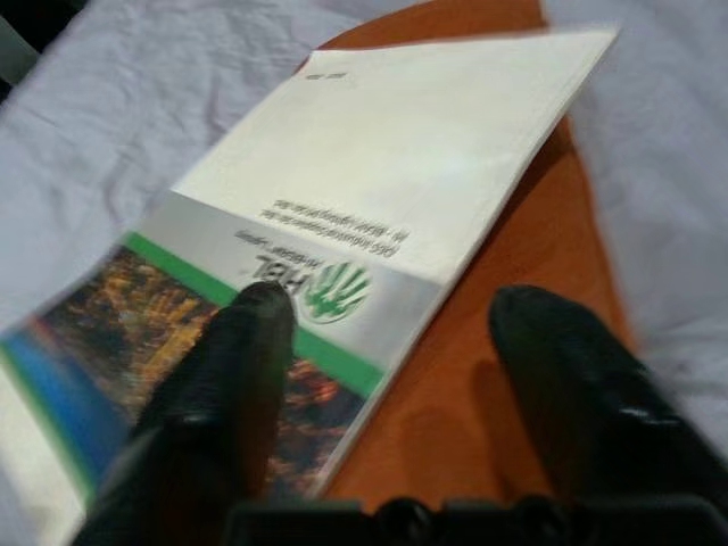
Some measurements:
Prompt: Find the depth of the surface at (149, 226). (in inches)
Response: 10.3 in

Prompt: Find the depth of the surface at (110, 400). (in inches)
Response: 7.3 in

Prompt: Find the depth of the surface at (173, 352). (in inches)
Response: 7.4 in

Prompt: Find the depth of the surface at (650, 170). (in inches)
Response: 11.5 in

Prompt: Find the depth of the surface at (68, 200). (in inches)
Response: 19.9 in

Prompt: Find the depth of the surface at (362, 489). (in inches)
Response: 4.8 in

